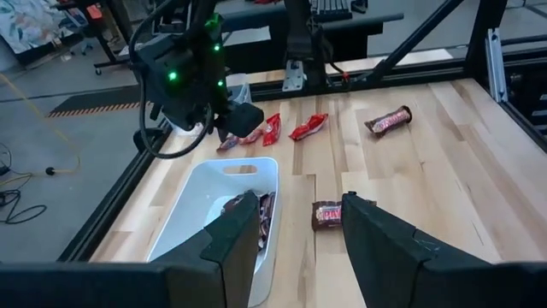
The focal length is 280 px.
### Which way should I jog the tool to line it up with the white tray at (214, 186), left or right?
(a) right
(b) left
b

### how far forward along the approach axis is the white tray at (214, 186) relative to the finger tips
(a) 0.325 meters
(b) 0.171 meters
a

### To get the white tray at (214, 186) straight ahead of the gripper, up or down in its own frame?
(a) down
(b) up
a

